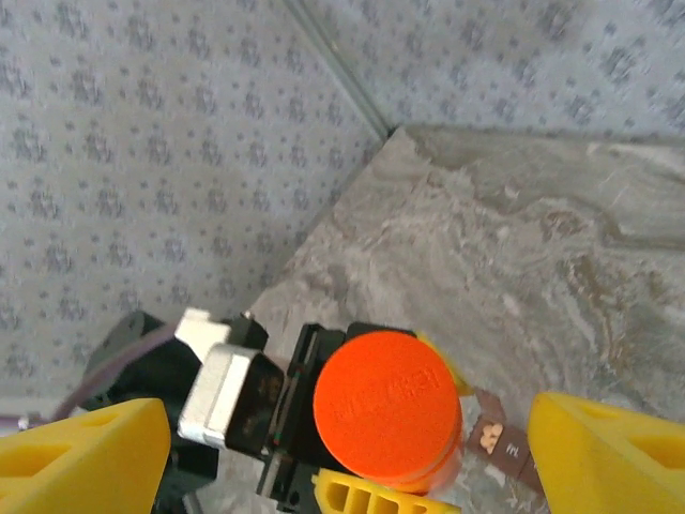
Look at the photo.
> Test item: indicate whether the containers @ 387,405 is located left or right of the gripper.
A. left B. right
B.
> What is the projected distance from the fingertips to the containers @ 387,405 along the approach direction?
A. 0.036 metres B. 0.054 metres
A.
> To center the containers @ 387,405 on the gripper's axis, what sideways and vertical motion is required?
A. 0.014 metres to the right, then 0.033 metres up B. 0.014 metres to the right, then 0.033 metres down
B.
